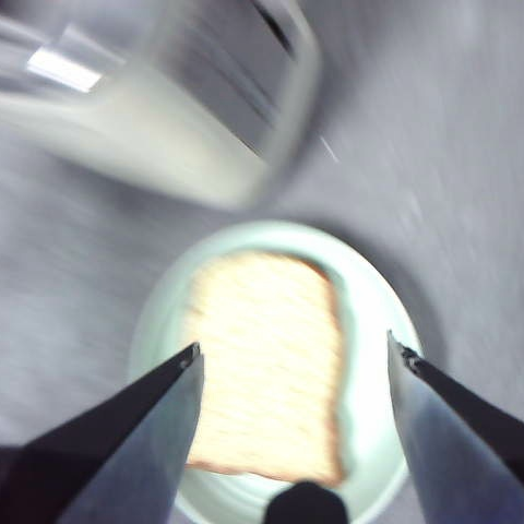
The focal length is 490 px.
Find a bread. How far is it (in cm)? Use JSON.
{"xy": [261, 317], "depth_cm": 32.3}
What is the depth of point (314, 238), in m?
0.319
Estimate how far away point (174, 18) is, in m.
0.218
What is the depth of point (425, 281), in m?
0.315
